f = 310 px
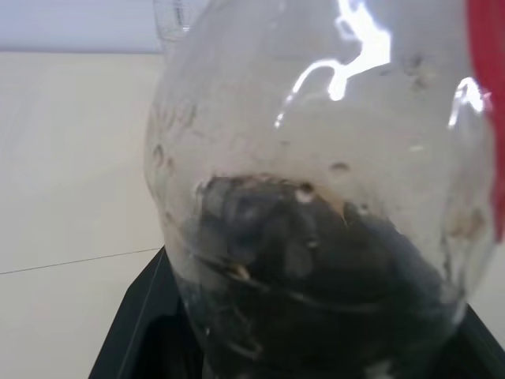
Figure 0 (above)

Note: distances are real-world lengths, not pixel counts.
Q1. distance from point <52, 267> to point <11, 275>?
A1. 18 millimetres

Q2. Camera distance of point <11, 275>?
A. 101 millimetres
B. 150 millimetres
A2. B.

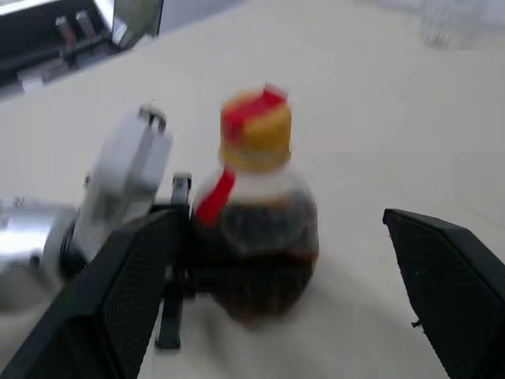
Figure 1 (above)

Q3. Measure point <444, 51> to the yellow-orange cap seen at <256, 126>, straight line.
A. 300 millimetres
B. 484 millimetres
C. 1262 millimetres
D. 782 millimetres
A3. B.

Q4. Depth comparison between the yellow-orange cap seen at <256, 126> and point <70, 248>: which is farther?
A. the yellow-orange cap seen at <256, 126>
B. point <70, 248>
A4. B.

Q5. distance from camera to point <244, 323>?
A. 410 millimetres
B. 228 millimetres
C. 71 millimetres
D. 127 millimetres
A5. B.

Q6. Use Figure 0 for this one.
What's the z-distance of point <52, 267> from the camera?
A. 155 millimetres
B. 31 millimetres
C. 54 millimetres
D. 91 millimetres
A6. A.

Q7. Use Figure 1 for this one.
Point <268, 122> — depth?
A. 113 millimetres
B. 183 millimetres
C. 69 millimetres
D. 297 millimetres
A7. A.

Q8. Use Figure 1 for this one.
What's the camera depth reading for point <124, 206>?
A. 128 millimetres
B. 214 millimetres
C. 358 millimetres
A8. A.

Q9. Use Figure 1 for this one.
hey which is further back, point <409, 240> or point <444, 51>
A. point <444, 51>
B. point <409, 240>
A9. A.

